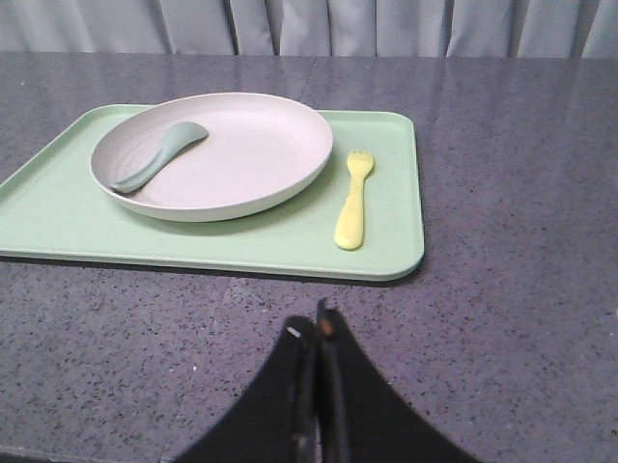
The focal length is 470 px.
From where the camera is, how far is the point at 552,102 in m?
0.570

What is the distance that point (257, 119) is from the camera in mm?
534

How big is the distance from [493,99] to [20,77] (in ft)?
2.183

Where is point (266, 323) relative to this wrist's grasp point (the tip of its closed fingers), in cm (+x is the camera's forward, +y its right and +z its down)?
(19.5, -2.8, 3.6)

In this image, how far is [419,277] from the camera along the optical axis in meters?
0.341

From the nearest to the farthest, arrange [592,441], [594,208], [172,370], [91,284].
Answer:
1. [592,441]
2. [172,370]
3. [91,284]
4. [594,208]

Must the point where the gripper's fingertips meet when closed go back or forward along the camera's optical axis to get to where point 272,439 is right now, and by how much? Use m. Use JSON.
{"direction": "back", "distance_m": 0.051}

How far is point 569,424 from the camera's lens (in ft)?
0.818

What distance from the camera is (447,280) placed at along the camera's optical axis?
337mm

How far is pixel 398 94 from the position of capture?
2.010 ft

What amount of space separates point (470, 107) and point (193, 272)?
393 mm

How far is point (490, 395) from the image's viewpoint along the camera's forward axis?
264mm

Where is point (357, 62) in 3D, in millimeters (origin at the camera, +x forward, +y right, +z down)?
(713, 77, -236)

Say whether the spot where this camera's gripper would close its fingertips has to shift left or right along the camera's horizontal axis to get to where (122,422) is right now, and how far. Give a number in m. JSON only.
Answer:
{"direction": "left", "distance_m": 0.103}

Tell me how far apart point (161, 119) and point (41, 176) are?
13.2cm

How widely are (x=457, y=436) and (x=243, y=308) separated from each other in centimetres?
15.1

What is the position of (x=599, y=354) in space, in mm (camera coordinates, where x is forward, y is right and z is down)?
(284, 173, 79)

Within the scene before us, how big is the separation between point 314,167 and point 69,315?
9.42 inches

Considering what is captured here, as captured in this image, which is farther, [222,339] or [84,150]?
[84,150]

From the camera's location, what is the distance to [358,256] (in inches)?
14.08

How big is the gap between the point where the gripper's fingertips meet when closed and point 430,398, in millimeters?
175

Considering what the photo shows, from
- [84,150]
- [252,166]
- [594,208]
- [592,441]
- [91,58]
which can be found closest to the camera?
[592,441]

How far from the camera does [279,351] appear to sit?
0.306ft

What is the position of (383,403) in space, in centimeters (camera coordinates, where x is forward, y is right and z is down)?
(7.5, 1.2, 2.9)

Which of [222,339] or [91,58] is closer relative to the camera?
[222,339]

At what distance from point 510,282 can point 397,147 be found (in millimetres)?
204

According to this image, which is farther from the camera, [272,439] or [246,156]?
[246,156]
